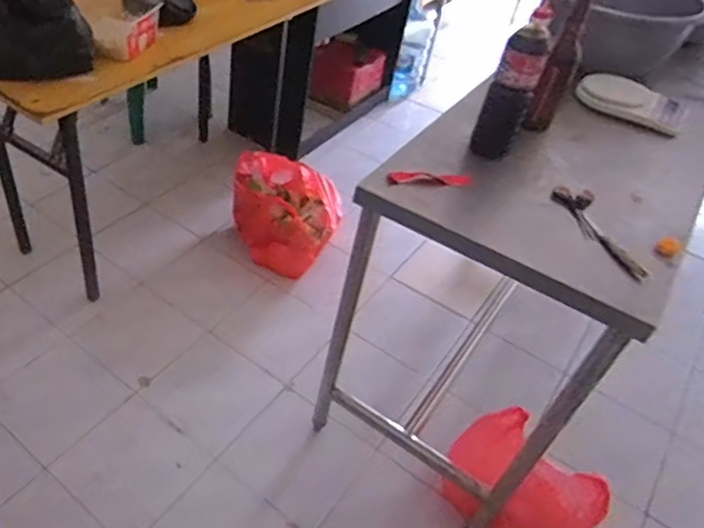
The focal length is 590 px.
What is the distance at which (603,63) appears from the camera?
5.063 ft

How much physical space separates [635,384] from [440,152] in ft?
3.475

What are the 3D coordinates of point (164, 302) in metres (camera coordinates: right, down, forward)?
(-0.611, 0.128, 1.849)

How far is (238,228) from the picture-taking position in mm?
2108

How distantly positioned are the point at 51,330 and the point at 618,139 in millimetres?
1615

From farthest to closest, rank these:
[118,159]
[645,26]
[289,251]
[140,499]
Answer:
[118,159]
[289,251]
[645,26]
[140,499]

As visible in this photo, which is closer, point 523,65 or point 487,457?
point 523,65

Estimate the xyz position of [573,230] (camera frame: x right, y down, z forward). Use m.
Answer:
(0.369, -0.058, 1.090)

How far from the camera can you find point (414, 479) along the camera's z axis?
1.495 meters

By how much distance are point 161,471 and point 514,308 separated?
1432mm

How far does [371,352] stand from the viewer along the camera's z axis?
171.8 cm

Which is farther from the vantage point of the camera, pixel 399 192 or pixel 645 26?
pixel 645 26

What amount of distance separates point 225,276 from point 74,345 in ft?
1.921

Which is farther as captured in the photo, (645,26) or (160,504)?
(645,26)

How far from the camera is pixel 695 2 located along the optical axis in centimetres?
165.8

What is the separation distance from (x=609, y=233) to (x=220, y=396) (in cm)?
105.0

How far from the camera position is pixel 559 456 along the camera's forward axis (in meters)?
1.707

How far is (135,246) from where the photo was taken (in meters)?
2.051

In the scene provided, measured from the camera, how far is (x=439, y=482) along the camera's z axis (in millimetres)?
1492

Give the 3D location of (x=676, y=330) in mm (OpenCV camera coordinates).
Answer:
(1016, 211, 2111)

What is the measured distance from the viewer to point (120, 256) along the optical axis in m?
1.980

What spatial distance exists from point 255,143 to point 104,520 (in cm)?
190.2

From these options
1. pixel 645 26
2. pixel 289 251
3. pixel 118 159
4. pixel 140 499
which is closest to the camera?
pixel 140 499
